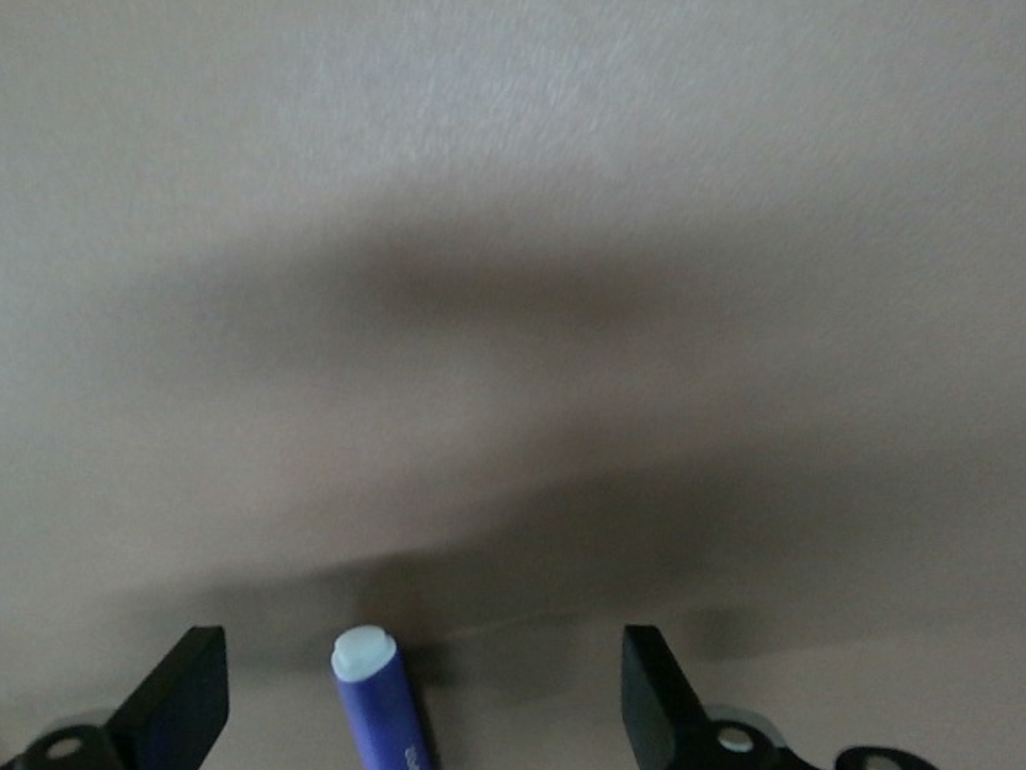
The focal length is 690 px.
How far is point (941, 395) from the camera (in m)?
0.136
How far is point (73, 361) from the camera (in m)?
0.147
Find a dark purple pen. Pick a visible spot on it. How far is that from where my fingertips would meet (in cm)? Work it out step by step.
Where the fingertips would meet: pixel (424, 643), depth ≈ 16.4 cm
Dark purple pen: pixel (384, 715), depth ≈ 15.4 cm
Forward = object depth − fingertip depth = 15.4 − 16.4 = -1.0 cm
Right of the fingertips ≈ -0.8 cm
Down from the fingertips ≈ 1.2 cm
Straight-line distance = √(forward² + right² + down²) = √((-1.0)² + (-0.8)² + 1.2²) = 1.8 cm
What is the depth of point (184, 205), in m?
0.136
